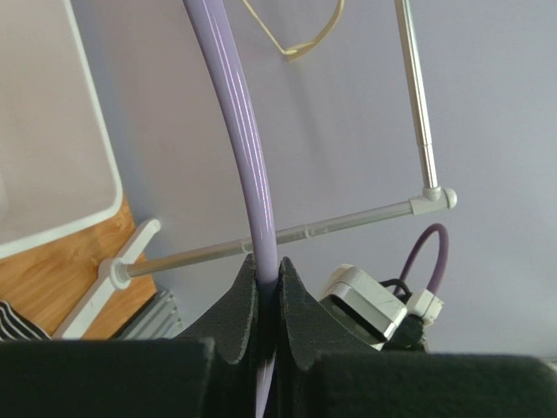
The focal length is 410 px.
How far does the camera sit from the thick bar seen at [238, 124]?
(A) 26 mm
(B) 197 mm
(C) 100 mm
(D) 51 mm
C
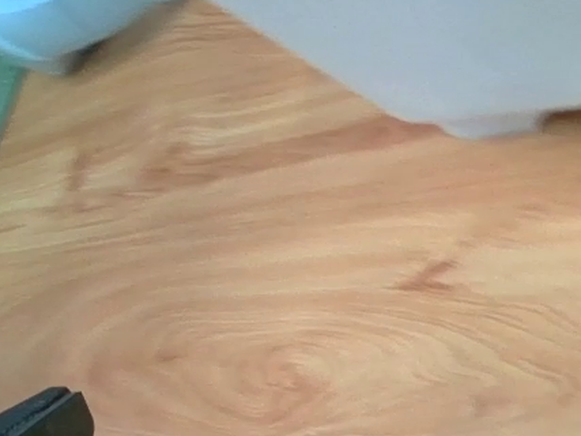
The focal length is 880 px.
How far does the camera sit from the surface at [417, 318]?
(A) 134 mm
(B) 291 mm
B
